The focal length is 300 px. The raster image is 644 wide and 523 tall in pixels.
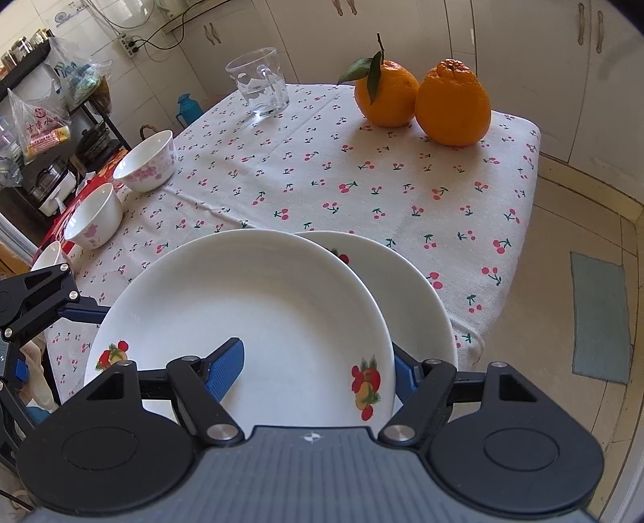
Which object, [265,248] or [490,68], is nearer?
[265,248]

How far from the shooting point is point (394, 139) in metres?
0.30

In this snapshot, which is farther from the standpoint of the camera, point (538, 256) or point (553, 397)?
point (538, 256)

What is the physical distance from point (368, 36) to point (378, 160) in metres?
0.94

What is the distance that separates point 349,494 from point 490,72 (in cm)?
109.6

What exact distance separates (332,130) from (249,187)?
0.12m

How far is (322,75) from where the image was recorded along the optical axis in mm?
1116

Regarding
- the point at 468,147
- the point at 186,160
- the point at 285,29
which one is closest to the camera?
the point at 468,147

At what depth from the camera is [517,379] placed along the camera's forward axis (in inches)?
2.79

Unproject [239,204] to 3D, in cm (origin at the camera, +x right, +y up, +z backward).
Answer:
(-7.8, 7.7, -30.8)

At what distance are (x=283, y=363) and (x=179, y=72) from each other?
204.2cm

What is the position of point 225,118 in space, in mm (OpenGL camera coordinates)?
(-152, 278, -460)

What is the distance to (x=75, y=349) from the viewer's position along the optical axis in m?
0.27

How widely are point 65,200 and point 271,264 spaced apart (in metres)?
1.45

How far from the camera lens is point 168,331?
16.5cm

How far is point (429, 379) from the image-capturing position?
0.08m

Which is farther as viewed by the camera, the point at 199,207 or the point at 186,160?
the point at 186,160

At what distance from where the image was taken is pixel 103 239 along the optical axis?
0.35m

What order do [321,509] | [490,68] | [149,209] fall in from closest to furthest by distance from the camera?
[321,509], [149,209], [490,68]

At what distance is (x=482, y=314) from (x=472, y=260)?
4.4 centimetres

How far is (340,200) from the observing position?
0.880 feet

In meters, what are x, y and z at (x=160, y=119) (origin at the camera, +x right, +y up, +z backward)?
(-0.950, 0.986, -1.525)

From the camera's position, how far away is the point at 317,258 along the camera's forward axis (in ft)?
0.50
